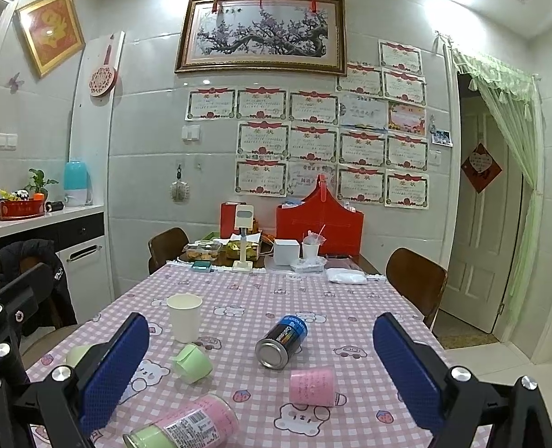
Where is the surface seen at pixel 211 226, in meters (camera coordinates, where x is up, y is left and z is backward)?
(-0.011, 0.359, -1.536)

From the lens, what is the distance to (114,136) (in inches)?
58.28

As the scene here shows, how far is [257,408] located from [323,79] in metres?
1.52

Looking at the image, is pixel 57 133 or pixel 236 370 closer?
pixel 236 370

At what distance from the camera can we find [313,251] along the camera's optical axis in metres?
1.13

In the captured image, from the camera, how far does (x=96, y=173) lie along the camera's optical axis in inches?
58.73

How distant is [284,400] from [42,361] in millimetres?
453

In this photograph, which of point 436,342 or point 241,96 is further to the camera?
point 241,96

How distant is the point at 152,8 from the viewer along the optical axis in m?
1.34

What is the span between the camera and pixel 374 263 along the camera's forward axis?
5.003ft

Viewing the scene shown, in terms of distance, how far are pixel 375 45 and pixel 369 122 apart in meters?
0.51

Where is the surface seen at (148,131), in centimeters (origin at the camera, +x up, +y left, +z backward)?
(55.2, 73.8, -147.1)

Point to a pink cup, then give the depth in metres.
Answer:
(314, 386), 0.355 metres

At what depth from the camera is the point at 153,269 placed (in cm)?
102.3

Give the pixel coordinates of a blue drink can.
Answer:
(282, 341)

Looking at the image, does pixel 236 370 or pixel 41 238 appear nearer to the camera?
pixel 236 370

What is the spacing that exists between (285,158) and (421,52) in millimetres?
1125

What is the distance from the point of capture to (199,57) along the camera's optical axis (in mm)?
1384

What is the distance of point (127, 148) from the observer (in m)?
1.49
